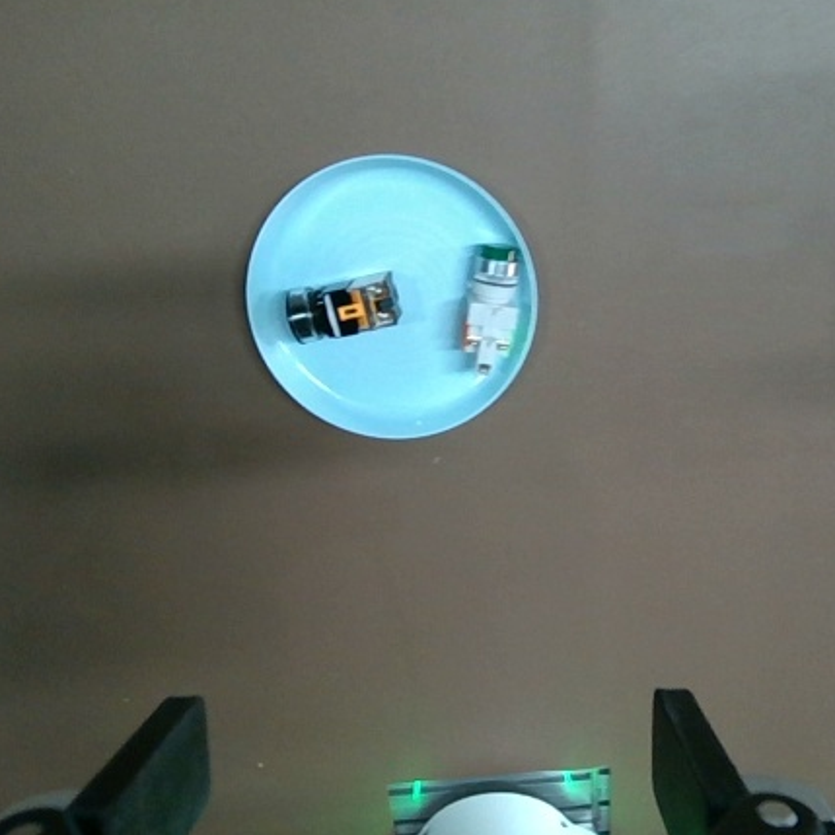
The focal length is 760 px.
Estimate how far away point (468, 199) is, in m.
0.47
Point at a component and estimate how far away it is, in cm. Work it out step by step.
Position in the image: (357, 306)
Opposite edges: (289, 319), (396, 297)
Apparent size = √((396 − 289)² + (319 − 297)²) = 109 px
Actual size ≈ 6.9 cm
Depth = focal length × actual size ÷ apparent size = 760 × 6.9 ÷ 109 = 48.1 cm
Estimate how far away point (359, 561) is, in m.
0.57
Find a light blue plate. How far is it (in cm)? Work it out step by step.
Position in the image: (401, 215)
Opposite edges: (246, 295), (536, 295)
Apparent size = 536 − 246 = 290 px
Actual size ≈ 18.7 cm
Depth = focal length × actual size ÷ apparent size = 760 × 18.7 ÷ 290 = 49.0 cm
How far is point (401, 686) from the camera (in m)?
0.62
